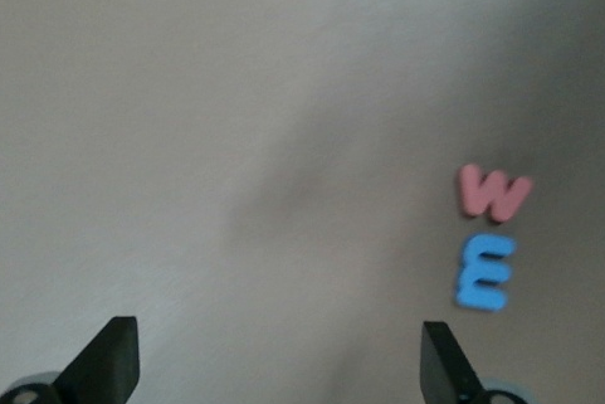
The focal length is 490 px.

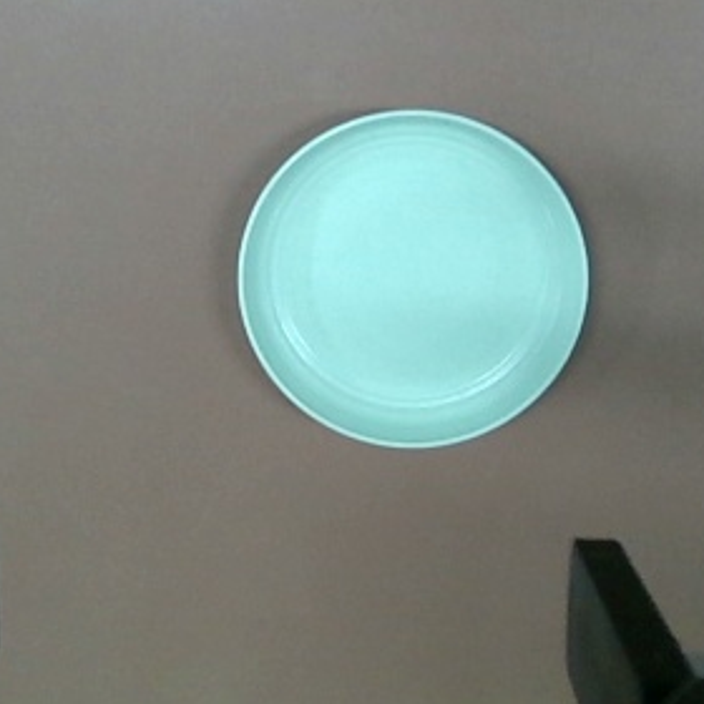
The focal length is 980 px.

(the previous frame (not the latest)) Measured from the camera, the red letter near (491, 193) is 24.5 cm away.
